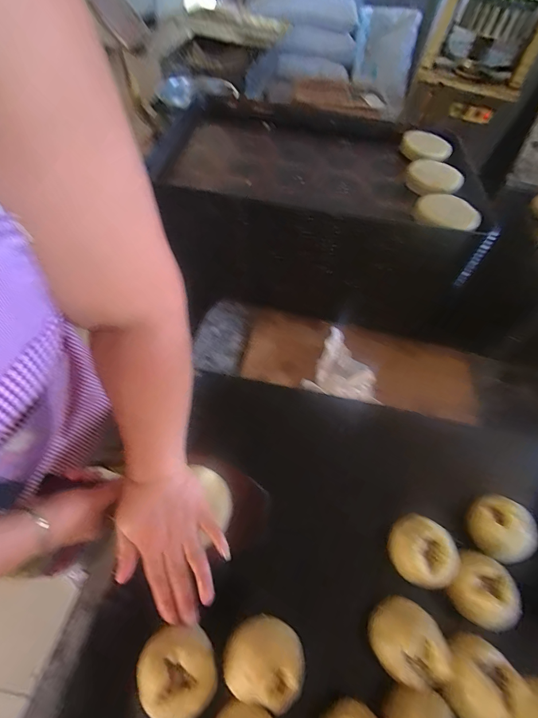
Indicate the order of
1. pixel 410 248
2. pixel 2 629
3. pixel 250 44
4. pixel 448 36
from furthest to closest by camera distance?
pixel 448 36
pixel 250 44
pixel 2 629
pixel 410 248

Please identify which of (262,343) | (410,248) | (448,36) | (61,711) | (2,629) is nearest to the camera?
(61,711)

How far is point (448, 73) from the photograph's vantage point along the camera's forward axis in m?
1.70

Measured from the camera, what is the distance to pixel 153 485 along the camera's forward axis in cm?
39.3

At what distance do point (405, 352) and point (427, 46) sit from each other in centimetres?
228.4

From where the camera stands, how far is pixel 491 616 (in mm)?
380

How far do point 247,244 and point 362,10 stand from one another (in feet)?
7.52

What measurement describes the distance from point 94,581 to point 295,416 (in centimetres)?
36.4

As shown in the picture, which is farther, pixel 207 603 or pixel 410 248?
pixel 410 248

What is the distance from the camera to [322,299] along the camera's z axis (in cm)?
66.2

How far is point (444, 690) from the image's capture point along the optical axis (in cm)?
35.3

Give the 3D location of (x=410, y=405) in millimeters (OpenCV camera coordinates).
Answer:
(265, 88, 619)

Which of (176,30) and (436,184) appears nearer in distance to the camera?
(436,184)

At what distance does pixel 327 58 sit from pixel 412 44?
1.685 feet

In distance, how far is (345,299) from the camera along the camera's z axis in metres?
0.66

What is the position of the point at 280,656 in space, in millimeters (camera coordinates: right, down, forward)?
(12, 302, 335)

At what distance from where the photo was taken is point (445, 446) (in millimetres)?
534

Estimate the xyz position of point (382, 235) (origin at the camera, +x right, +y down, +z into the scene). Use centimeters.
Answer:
(18.6, -20.0, 54.3)

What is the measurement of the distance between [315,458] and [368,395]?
0.14 m

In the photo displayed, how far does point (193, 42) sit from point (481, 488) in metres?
2.31

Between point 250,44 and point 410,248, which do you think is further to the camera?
point 250,44

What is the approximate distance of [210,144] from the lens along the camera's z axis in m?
0.66

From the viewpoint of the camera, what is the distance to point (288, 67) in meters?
1.78
